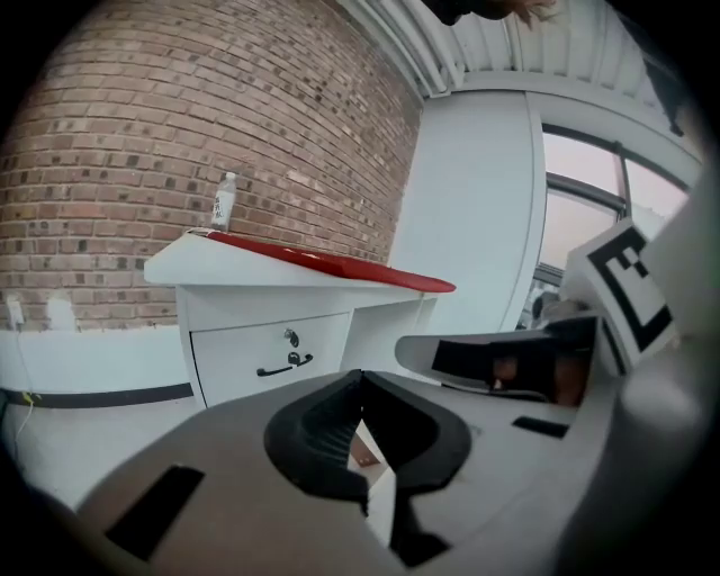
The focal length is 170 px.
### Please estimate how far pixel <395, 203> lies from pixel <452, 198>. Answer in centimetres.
Somewhere around 47.6 centimetres.

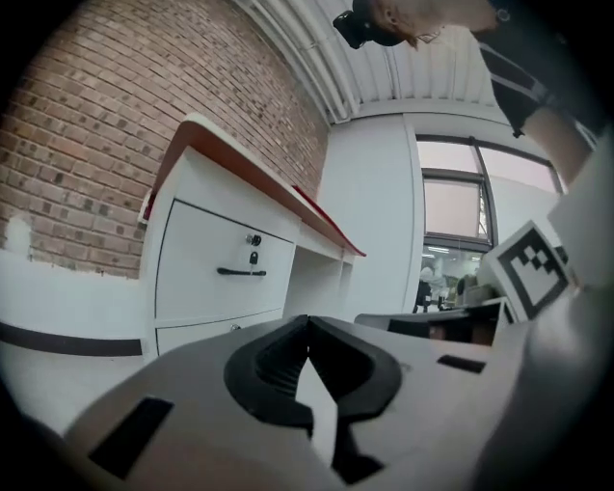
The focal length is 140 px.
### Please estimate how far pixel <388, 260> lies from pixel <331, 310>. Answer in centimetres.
Somewhere around 75.8 centimetres.

